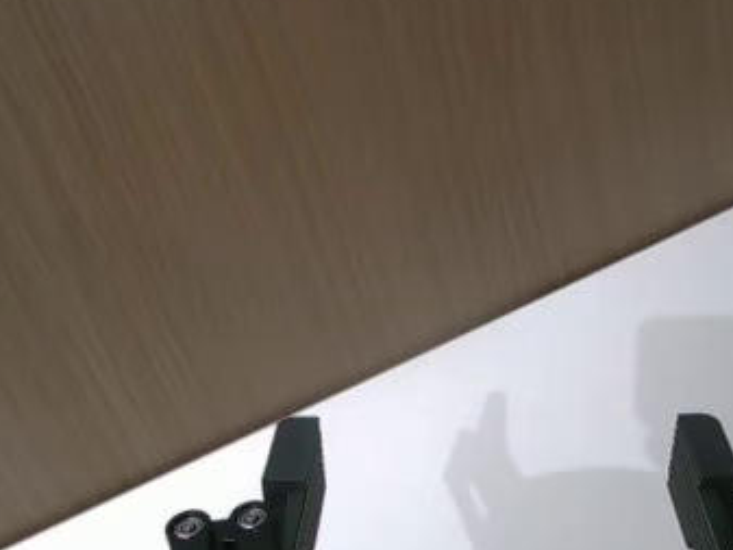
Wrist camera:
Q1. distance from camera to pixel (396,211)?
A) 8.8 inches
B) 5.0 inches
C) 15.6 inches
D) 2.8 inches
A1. C

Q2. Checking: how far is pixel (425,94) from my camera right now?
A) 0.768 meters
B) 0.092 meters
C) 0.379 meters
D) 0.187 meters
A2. C

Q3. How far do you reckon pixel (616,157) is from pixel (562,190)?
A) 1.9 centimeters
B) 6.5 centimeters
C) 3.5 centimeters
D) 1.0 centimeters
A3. C

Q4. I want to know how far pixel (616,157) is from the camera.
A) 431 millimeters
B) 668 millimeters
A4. A

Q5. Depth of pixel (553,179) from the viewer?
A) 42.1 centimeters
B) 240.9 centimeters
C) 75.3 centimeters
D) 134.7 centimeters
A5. A

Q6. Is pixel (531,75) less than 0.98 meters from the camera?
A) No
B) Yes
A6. B

